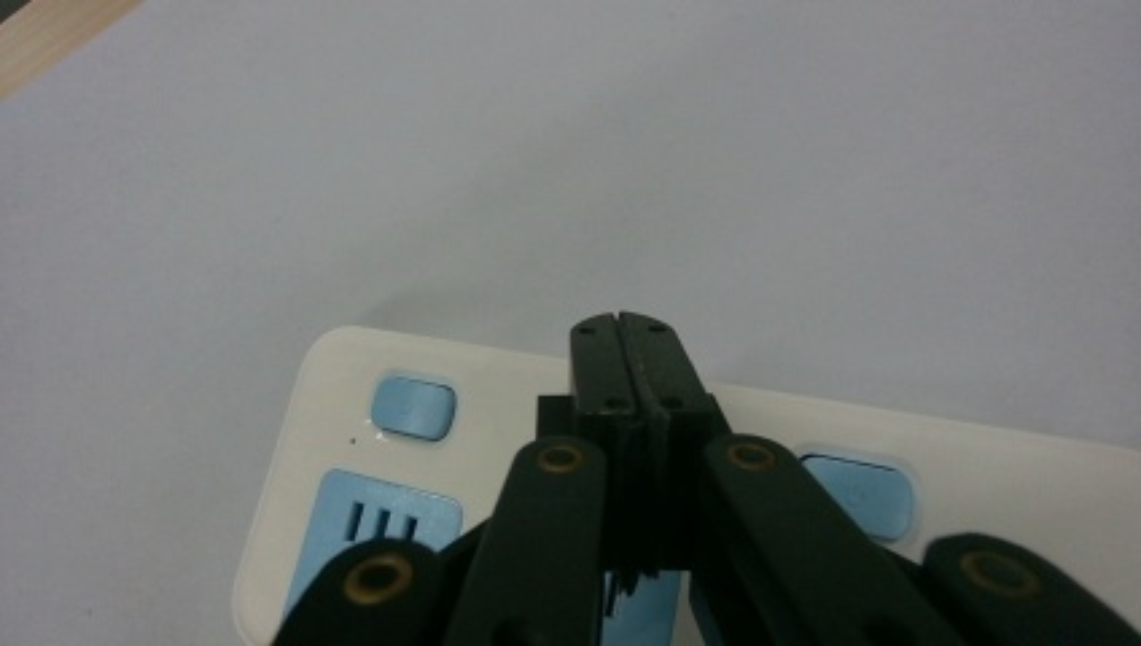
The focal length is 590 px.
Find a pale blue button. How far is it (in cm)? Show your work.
Position in the image: (413, 407)
Edge pixels: (407, 434), (419, 379)
Apparent size = √((419 − 407)² + (434 − 379)²) = 56 px
True size ≈ 1.2 cm
Distance = focal length × true size ÷ apparent size = 590 × 1.2 ÷ 56 = 12.6 cm
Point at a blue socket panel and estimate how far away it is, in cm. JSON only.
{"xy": [383, 518], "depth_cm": 11.9}
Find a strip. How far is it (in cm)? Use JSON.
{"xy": [351, 391], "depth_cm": 12.9}
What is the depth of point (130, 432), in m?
0.179
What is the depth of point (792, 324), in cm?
13.8
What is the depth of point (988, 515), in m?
0.093
